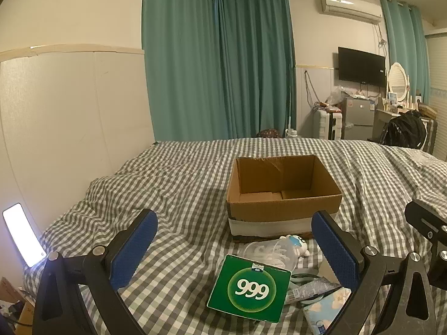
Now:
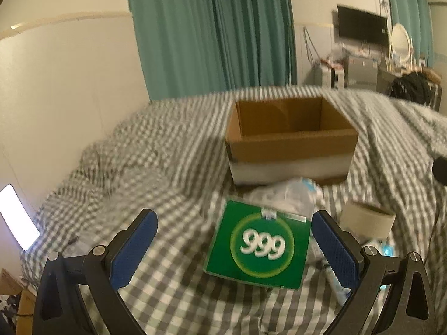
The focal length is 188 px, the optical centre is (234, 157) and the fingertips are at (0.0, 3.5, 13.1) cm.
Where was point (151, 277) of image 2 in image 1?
[166, 308]
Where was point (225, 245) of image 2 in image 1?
[223, 288]
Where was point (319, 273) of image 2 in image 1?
[298, 311]
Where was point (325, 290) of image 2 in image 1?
[302, 324]
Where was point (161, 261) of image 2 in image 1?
[173, 296]
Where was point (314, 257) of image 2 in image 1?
[295, 298]
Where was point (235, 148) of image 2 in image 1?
[234, 208]
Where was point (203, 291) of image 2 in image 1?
[205, 320]
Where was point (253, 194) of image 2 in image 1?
[247, 247]
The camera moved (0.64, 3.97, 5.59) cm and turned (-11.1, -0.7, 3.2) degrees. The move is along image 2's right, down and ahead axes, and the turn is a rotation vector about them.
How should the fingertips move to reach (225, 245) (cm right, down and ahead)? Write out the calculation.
Match in image 1: (223, 288)
Lens distortion: too large to triangulate
Depth by eye ≈ 15.5 cm
Right of the camera ≈ -0.8 cm
Down from the camera ≈ 7.8 cm
Offset = (right, down, depth) − fingertips = (-0.8, 7.8, 15.5) − (0.0, 3.5, 13.1) = (-0.8, 4.3, 2.4) cm
Would the fingertips close on that exact spot? no
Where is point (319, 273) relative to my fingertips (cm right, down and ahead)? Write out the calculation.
Match in image 1: (298, 311)
Lens distortion: too large to triangulate
Depth by eye ≈ 17.9 cm
Right of the camera ≈ 10.4 cm
Down from the camera ≈ 14.1 cm
Offset = (right, down, depth) − fingertips = (10.4, 14.1, 17.9) − (0.0, 3.5, 13.1) = (10.4, 10.6, 4.8) cm
Would the fingertips close on that exact spot? no
